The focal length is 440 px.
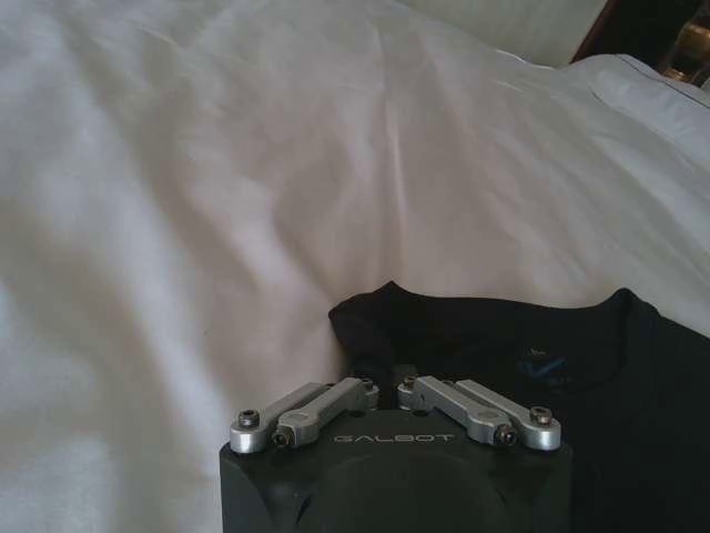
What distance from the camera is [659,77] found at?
1101 mm

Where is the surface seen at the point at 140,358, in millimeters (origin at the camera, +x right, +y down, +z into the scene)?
(-85, 34, 172)

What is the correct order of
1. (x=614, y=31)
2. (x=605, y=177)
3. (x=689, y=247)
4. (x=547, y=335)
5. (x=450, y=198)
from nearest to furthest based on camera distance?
(x=547, y=335)
(x=450, y=198)
(x=689, y=247)
(x=605, y=177)
(x=614, y=31)

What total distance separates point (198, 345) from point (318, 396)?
2.49 inches

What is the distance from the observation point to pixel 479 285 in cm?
28.0

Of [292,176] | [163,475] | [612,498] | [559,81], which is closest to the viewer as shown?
[163,475]

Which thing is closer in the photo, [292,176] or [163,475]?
[163,475]

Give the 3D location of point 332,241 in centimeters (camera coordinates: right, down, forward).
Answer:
(-1.5, -1.9, 26.1)

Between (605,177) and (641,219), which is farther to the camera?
(605,177)

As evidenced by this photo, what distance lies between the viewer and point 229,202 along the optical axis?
26.2 centimetres

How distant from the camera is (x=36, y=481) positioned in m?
0.128

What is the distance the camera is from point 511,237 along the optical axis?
0.348m

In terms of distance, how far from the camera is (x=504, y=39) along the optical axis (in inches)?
118.00

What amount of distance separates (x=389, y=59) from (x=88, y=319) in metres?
0.549

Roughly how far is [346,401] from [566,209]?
0.362m

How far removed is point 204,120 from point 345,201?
128 millimetres

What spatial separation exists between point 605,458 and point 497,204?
0.726 ft

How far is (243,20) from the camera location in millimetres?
555

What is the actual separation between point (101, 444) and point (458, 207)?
11.29 inches

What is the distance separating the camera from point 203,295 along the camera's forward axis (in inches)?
8.04

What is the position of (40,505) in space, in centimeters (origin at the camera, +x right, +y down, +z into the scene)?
(-9.1, 6.7, 12.5)

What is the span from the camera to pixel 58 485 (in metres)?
0.130

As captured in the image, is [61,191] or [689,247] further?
[689,247]
